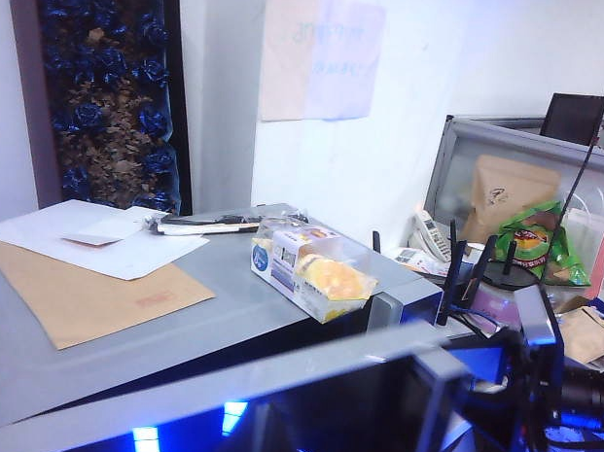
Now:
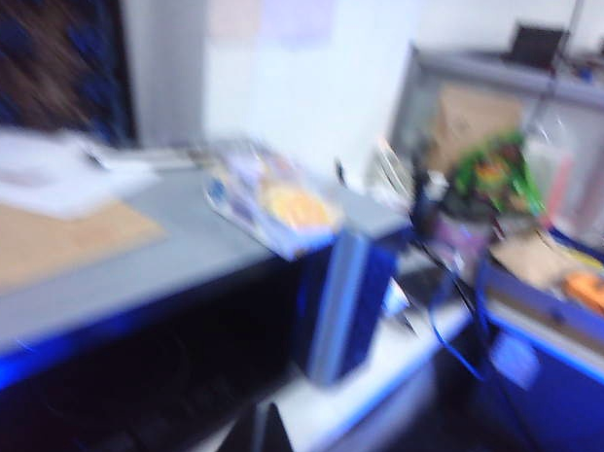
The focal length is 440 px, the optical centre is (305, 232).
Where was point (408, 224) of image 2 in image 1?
[439, 290]
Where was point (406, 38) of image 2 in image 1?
[442, 112]
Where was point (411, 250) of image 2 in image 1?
[448, 316]
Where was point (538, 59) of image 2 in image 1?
[578, 129]
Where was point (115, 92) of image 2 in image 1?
[174, 164]
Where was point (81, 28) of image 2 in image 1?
[149, 110]
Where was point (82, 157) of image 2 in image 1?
[143, 223]
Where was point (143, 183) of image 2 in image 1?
[194, 247]
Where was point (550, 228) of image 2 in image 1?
[595, 300]
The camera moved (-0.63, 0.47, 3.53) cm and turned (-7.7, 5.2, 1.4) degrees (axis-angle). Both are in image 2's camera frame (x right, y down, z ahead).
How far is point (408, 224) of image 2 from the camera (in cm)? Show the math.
Same point in image 1: (439, 290)
Lens distortion: small
With the camera's turn undone = (439, 290) rotated by (7.7, -5.2, -1.4) degrees = (396, 227)
Disparity in x = 396 − 408 = -12 px
Pixels from centre = 396 − 305 = 91 px
Depth = (focal length × move right − pixels from centre × move ahead) ÷ disparity = (440 × (-0.63) − 91 × 3.53) ÷ (-12) = (-277.2 − 321.23) ÷ (-12) = -598.43 ÷ (-12) = 49.9 cm
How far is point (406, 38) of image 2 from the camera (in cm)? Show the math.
Same point in image 1: (442, 112)
Lens distortion: small
With the camera's turn undone = (442, 112) rotated by (7.7, -5.2, -1.4) degrees = (401, 46)
Disparity in y = 46 − 38 = 8 px, too small to triangulate
Depth by eye ≈ 107.1 cm
